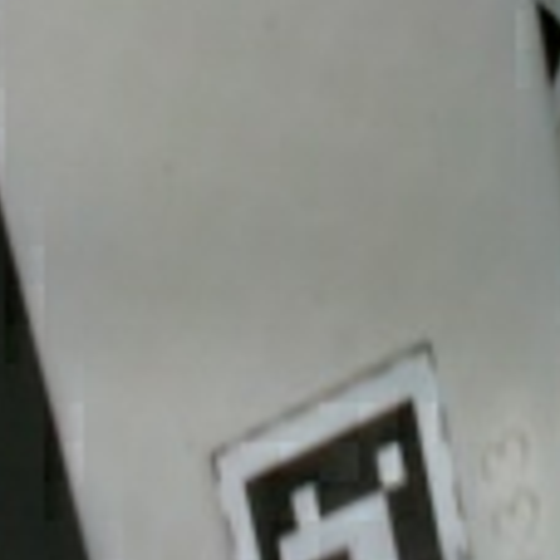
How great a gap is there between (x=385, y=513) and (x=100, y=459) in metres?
0.032

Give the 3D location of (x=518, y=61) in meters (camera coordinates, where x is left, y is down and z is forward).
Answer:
(-0.023, -0.012, 0.074)

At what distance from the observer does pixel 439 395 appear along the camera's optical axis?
3.17 inches

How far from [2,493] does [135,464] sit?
221 mm

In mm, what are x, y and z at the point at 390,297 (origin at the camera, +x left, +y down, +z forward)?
(-11, 1, 80)

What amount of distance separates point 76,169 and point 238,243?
18mm

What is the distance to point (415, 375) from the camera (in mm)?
81

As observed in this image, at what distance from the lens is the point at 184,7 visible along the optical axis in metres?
0.078

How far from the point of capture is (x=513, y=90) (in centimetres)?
7.4

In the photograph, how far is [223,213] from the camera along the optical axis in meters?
0.081

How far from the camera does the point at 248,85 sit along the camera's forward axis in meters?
0.079

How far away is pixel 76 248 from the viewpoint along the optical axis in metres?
0.085

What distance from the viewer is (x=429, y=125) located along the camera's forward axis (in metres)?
0.076

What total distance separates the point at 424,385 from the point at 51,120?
0.138 feet

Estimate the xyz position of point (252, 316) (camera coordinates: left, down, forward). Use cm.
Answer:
(0.3, 0.2, 8.2)

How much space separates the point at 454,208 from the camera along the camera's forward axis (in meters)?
0.077
